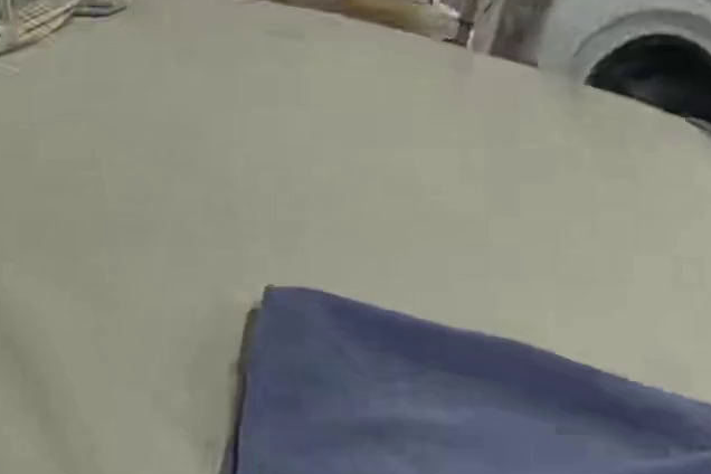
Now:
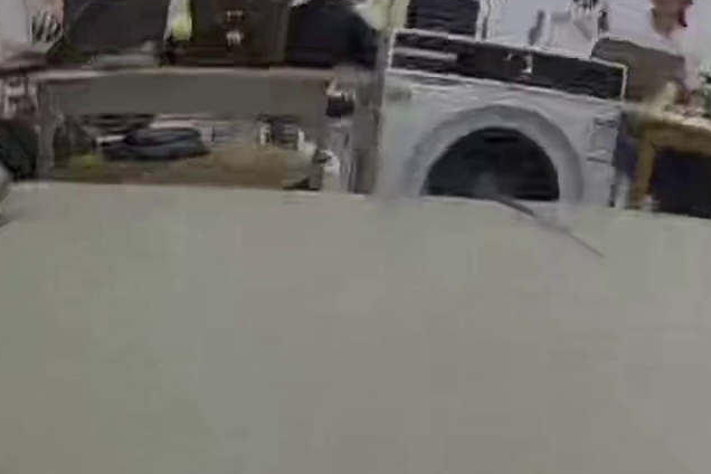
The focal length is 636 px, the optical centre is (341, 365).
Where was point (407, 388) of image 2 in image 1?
[690, 370]
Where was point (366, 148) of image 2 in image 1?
[528, 21]
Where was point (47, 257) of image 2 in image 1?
[165, 63]
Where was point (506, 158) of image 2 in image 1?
[672, 72]
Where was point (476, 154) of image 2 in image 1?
[640, 60]
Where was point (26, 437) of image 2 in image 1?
[128, 360]
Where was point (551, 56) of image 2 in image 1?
out of view
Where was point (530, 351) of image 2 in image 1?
out of view
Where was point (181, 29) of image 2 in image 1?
out of view
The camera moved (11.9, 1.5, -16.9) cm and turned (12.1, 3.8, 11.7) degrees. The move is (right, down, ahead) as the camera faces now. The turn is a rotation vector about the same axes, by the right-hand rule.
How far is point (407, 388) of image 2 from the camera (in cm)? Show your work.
Match in image 1: (690, 370)
Lens distortion: too large to triangulate
Estimated depth: about 48.8 cm
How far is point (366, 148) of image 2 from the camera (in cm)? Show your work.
Match in image 1: (528, 21)
Lens distortion: too large to triangulate
Estimated depth: about 148.5 cm
